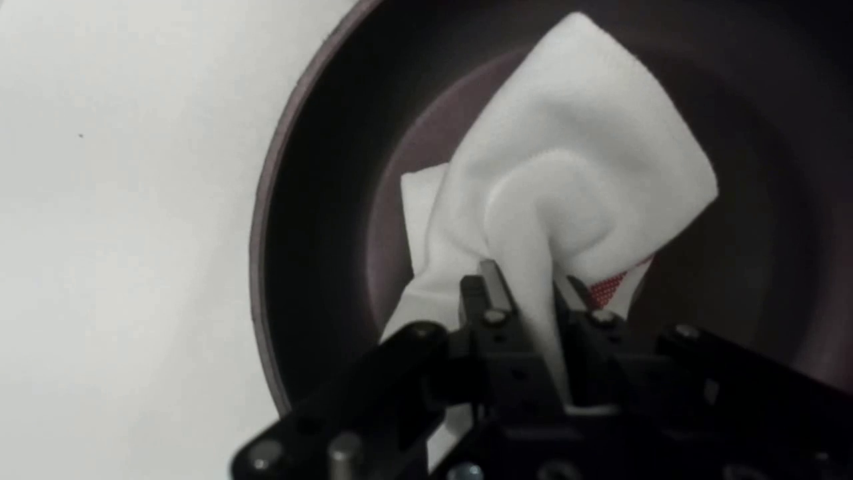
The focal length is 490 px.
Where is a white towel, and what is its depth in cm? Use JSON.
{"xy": [578, 182], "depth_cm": 16.6}
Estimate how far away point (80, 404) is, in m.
0.270
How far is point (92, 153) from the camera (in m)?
0.264
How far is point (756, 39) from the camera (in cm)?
23.4
